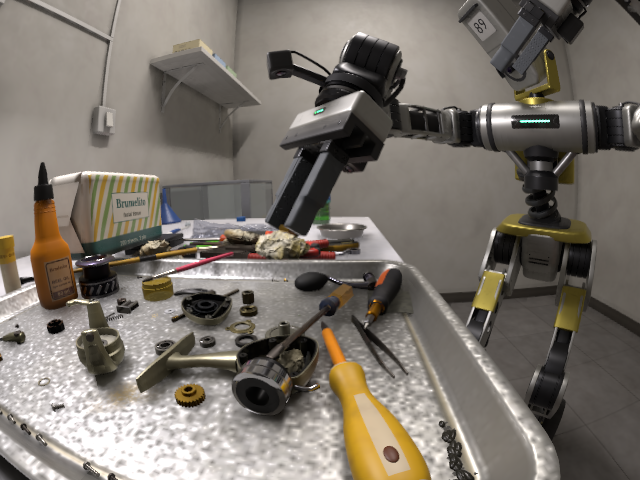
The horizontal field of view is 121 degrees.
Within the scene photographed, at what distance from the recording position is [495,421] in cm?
9.9

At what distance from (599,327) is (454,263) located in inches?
46.93

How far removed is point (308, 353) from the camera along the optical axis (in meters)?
0.175

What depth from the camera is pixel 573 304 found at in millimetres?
553

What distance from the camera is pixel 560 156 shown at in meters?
0.579

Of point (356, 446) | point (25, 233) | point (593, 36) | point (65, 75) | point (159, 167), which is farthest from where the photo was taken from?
point (593, 36)

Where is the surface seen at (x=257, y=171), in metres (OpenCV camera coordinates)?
(-0.426, -0.467, 2.011)

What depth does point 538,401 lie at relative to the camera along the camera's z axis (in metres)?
0.493

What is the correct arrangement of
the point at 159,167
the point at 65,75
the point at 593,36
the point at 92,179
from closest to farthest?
1. the point at 92,179
2. the point at 65,75
3. the point at 159,167
4. the point at 593,36

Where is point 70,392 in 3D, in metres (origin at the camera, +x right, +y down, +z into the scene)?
(-0.148, 0.090, 0.121)

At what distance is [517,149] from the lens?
60.8 cm

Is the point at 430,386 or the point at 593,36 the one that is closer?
the point at 430,386

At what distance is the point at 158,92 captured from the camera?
3.439 feet

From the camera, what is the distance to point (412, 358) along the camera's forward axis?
17.9cm

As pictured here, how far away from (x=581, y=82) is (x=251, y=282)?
280.0cm

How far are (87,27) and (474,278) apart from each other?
8.312 ft

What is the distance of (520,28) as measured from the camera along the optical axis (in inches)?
8.85

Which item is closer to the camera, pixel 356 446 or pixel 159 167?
pixel 356 446

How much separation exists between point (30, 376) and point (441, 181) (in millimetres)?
2135

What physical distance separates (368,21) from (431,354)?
7.474ft

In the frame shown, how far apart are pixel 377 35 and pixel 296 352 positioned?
7.327 ft

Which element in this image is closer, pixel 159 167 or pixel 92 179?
pixel 92 179

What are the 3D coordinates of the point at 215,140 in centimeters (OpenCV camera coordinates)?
(-62.9, -59.9, 169.3)
